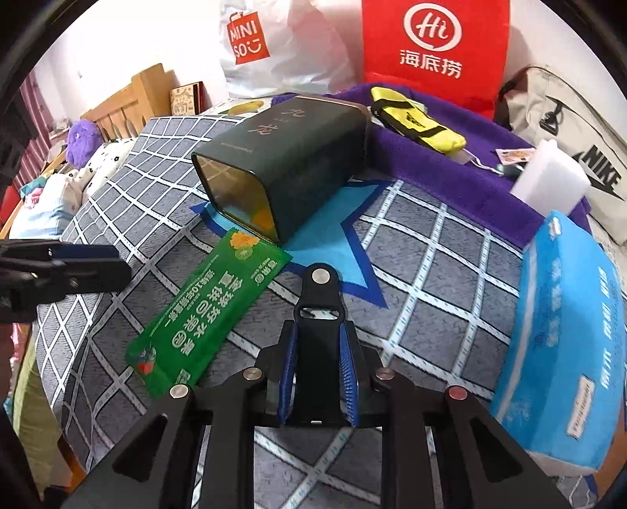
Q: What depth would a depth sensor at the camera report for the purple towel at pixel (439, 164) in cm? A rough figure will do.
A: 16 centimeters
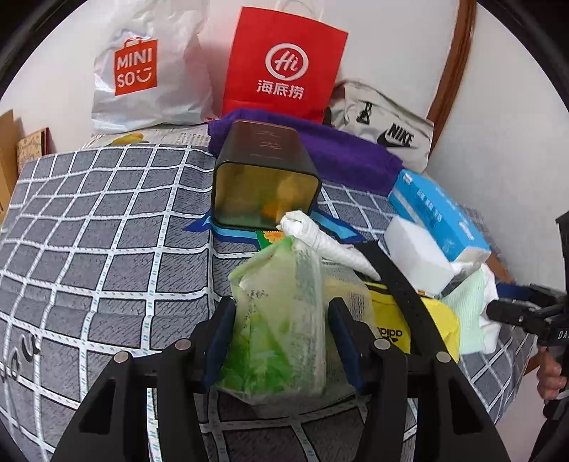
Q: What depth would a depth sensor at the camera report for the green-and-white soft pack at pixel (277, 320) in cm? A rough figure will do.
A: 9 centimeters
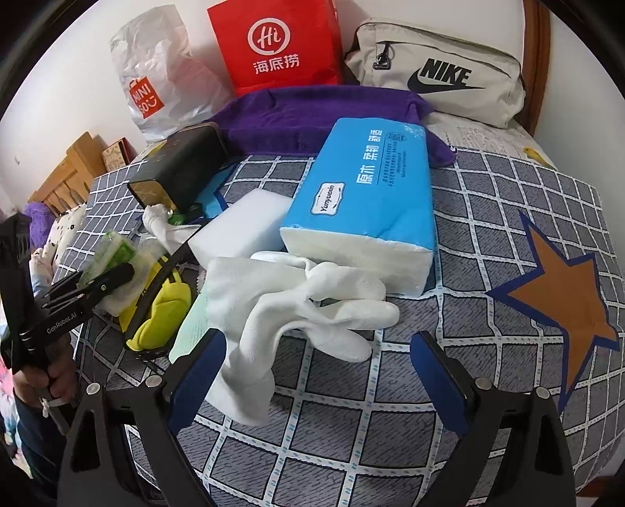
Q: What depth would a depth sensor at the camera report for the grey Nike bag at pixel (438, 78) in cm? A rough figure will do.
A: 27 centimeters
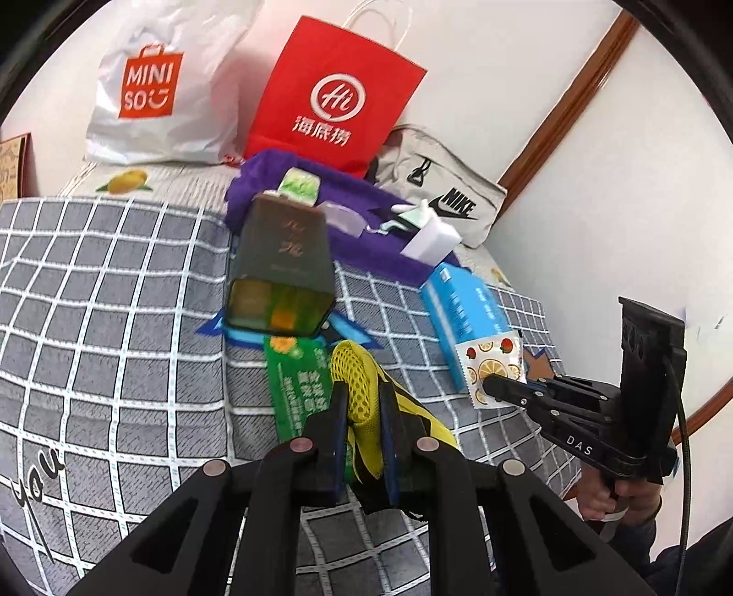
Q: What depth would a depth sensor at the camera report for the blue tissue pack at pixel (463, 312) in cm? A rough figure will do.
A: 30 centimeters
